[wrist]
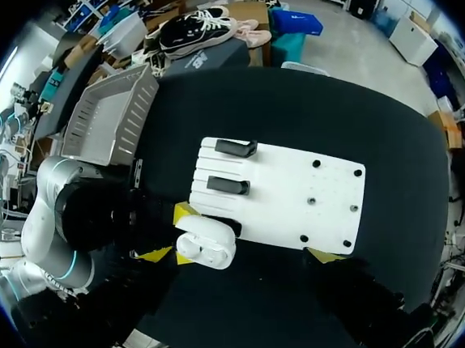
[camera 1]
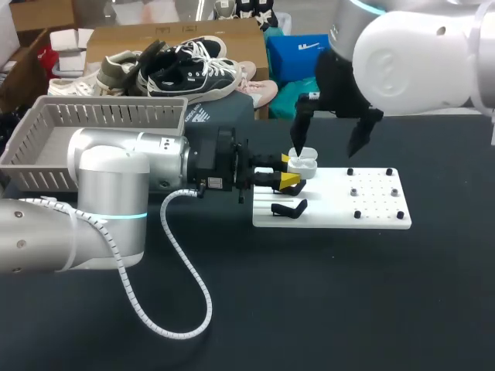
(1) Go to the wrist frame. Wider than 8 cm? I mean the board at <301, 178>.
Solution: Yes
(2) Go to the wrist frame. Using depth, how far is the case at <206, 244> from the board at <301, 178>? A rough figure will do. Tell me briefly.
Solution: Roughly 19 cm in a straight line.
